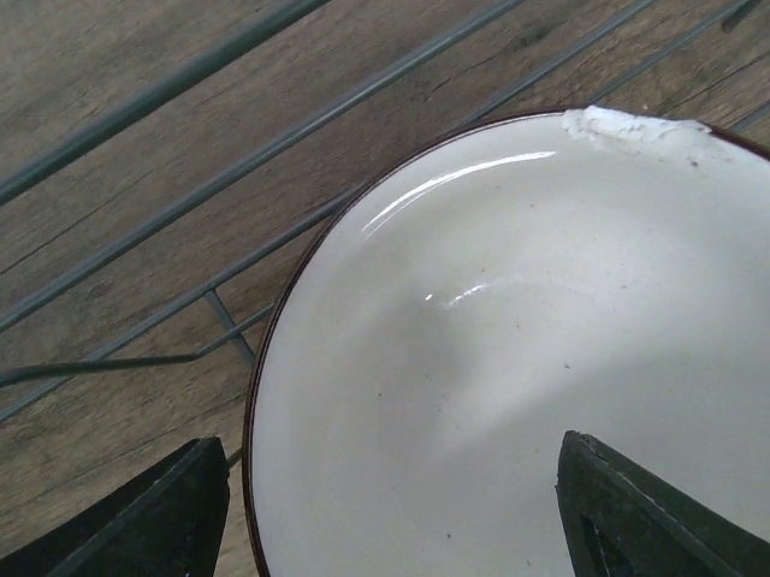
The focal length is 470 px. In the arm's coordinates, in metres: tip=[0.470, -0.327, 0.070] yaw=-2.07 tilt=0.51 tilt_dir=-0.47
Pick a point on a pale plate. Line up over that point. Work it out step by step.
Pale plate: at (555, 273)
Spot straight below the gripper: (394, 441)
Gap right in the image ≈ 0.038 m
Gap up in the image ≈ 0.040 m
Image right, in the arm's axes = (cos(yaw), sin(yaw)) = (cos(-2.07), sin(-2.07)) = (-0.479, -0.878)
Image up, in the arm's axes = (-sin(yaw), cos(yaw)) = (0.878, -0.479)
Move = gap right × image right + gap up × image up = 0.038 × (-0.479, -0.878) + 0.040 × (0.878, -0.479) = (0.017, -0.053) m
Goal = tip + move = (0.470, -0.327) + (0.017, -0.053) = (0.487, -0.380) m
Length of the move = √(0.017² + (-0.053)²) = 0.056 m
Already lined up (within 0.02 m)? 0.056 ≥ 0.02, so no
